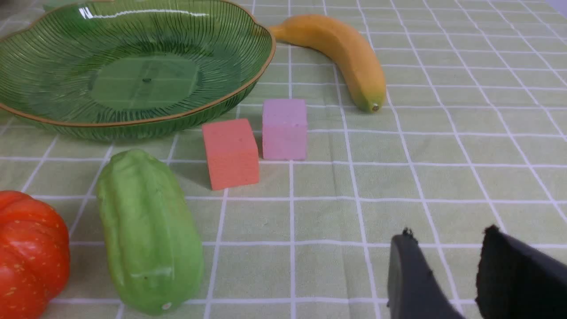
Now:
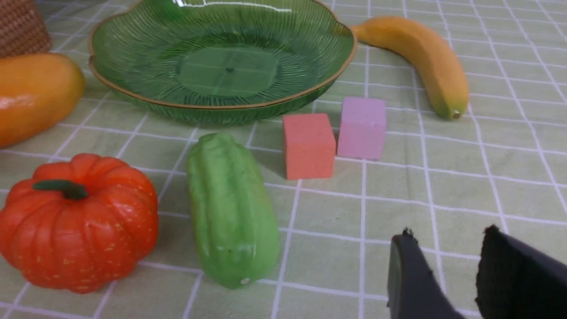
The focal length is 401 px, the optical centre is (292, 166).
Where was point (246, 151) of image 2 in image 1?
[163, 166]
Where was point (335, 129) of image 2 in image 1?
[258, 133]
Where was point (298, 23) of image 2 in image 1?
[217, 27]
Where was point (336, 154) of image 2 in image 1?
[262, 158]
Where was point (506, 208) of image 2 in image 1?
[427, 193]
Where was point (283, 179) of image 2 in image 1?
[208, 190]
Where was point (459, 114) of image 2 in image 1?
[377, 106]
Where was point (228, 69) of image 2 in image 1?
[145, 80]
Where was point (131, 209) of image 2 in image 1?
[33, 245]
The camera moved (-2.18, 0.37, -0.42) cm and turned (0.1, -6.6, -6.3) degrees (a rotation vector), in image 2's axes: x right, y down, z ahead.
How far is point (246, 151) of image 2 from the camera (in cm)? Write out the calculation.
In image 1: (163, 166)
Lens distortion: small
With the camera's turn undone = (163, 166) rotated by (-0.1, 6.6, 6.3) degrees = (213, 155)
Parallax in x = 213 − 246 = -33 px
Pixels from centre = 213 − 292 = -79 px
Depth = (focal length × move right − pixels from centre × move ahead) ÷ parallax = (401 × (-2.18) − (-79) × (-0.42)) ÷ (-33) = (-874.18 − 33.18) ÷ (-33) = -907.36 ÷ (-33) = 27.5 cm
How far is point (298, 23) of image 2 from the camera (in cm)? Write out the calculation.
In image 1: (217, 27)
Lens distortion: small
With the camera's turn undone = (217, 27) rotated by (-0.1, 6.6, 6.3) degrees = (279, 25)
Parallax in x = 279 − 298 = -19 px
Pixels from centre = 279 − 292 = -13 px
Depth = (focal length × move right − pixels from centre × move ahead) ÷ parallax = (401 × (-2.18) − (-13) × (-0.42)) ÷ (-19) = (-874.18 − 5.46) ÷ (-19) = -879.64 ÷ (-19) = 46.3 cm
